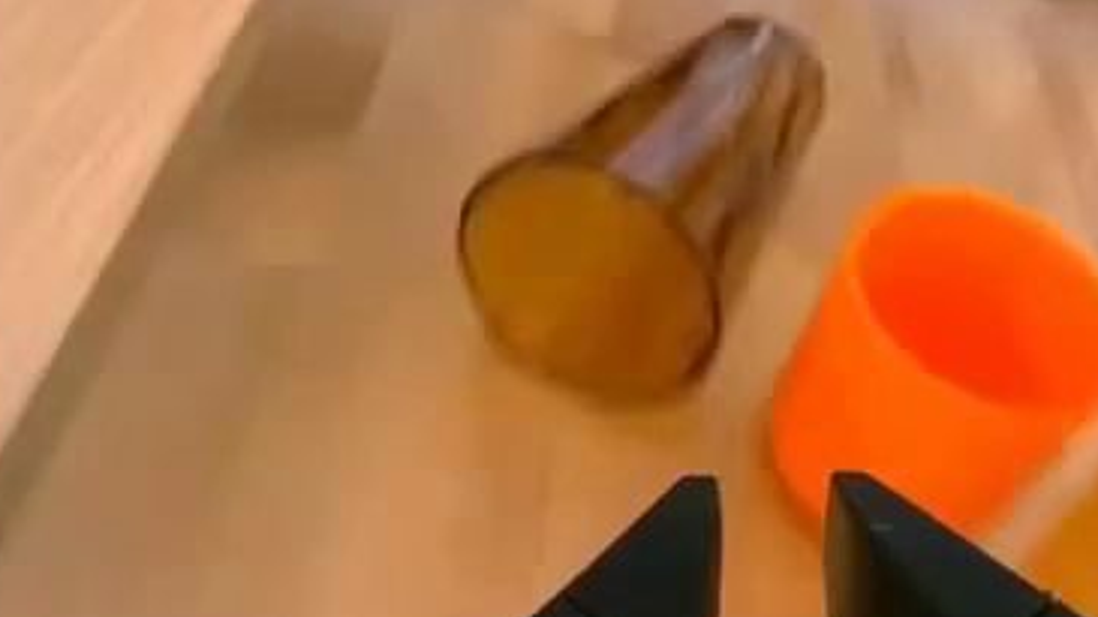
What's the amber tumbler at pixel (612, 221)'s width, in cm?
Approx. 7.1 centimeters
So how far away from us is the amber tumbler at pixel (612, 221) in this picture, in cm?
Approx. 28.2 centimeters
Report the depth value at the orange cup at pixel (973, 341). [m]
Approx. 0.320 meters
